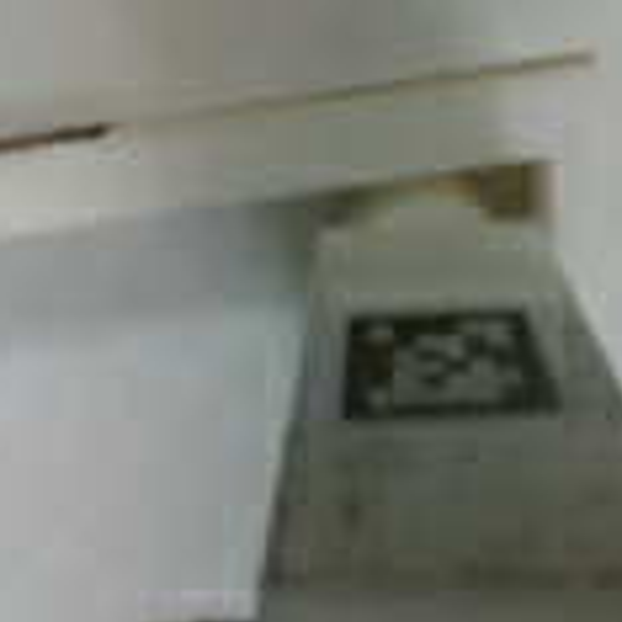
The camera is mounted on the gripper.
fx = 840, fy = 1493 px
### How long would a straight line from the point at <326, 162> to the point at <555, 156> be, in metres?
My estimate is 0.031 metres.

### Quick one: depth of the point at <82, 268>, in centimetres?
Its depth is about 15.0 centimetres.

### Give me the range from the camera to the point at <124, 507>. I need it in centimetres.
Maybe 15.6 centimetres.

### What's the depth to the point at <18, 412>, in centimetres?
It's about 15.6 centimetres away.

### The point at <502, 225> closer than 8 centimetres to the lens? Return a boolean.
False

